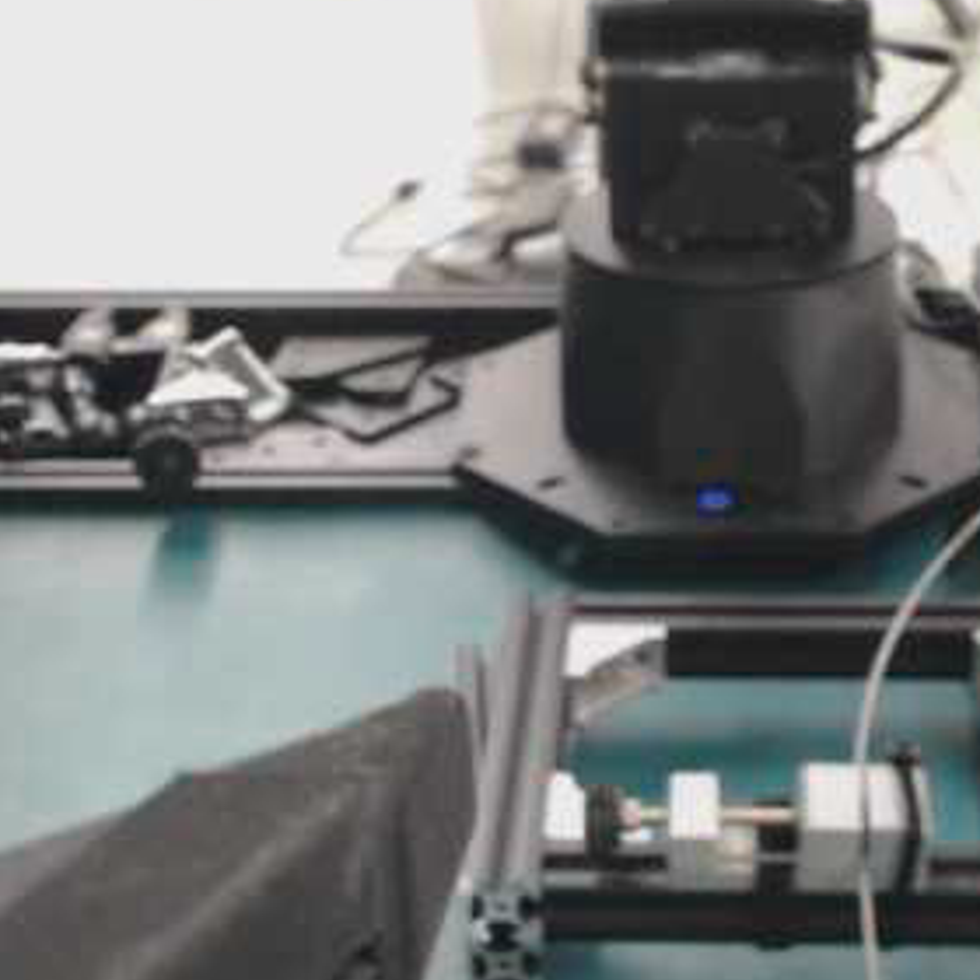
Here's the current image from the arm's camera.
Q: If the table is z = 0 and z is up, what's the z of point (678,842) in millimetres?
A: 46 millimetres
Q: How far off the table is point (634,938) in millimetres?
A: 17 millimetres
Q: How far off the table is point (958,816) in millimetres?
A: 0 millimetres
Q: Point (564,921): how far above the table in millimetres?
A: 23 millimetres
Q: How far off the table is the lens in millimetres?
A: 373 millimetres
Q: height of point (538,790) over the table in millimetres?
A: 37 millimetres
